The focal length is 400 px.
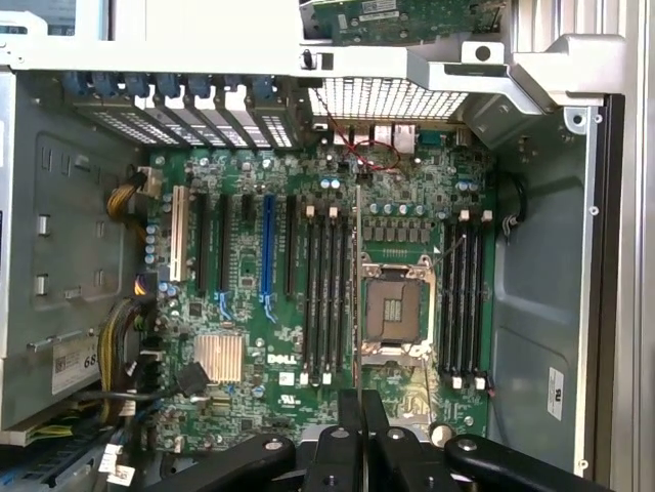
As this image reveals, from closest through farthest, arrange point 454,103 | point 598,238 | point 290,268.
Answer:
point 598,238 → point 454,103 → point 290,268

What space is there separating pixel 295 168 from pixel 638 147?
0.836ft

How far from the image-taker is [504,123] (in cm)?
27.1

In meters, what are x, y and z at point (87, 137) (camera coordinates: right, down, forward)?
(-0.177, -0.084, 0.296)

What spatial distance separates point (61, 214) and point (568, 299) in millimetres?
338

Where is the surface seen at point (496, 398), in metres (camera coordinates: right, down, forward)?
(0.150, 0.130, 0.352)

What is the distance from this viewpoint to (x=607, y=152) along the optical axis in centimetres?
21.6

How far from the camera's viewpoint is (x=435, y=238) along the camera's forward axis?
370 mm

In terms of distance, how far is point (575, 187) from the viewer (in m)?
0.245

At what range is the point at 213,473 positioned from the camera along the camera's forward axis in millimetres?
82

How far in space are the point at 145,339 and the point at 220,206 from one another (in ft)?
0.467

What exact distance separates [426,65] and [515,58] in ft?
0.161

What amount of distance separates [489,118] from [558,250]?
10.2cm

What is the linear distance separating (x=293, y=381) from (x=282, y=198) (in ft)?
0.559

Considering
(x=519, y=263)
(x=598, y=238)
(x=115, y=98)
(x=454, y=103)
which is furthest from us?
(x=519, y=263)

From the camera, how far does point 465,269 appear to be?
0.368 metres

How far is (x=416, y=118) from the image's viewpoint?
0.332 m

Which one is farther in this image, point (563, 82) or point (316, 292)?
point (316, 292)

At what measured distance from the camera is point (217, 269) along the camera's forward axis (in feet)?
1.230

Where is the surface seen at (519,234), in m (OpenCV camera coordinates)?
(0.159, -0.014, 0.331)

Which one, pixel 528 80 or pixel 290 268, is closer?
pixel 528 80

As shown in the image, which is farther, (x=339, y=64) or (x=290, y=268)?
(x=290, y=268)

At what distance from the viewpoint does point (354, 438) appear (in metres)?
0.100
